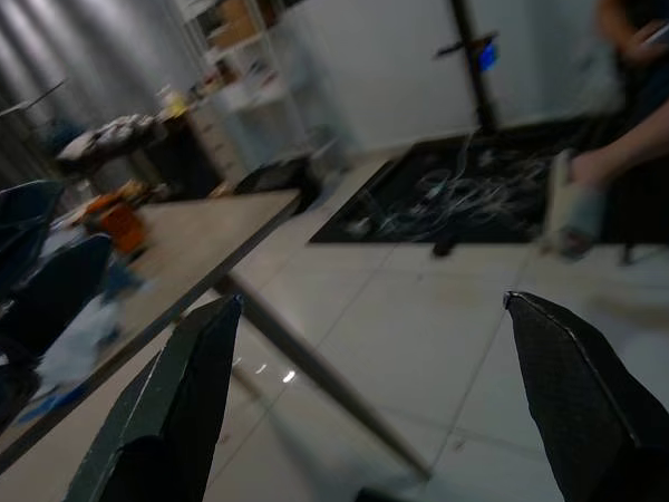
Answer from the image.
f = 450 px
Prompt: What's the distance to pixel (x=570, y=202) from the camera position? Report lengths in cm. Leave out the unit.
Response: 86.5

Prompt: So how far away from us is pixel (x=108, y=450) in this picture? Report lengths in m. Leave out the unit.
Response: 0.065

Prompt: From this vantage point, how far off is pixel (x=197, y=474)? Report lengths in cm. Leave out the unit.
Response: 7.8

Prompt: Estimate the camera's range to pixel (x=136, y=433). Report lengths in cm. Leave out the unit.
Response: 6.6

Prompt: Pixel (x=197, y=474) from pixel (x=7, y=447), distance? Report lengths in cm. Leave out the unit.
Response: 44.7

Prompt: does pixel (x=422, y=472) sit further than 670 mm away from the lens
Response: Yep

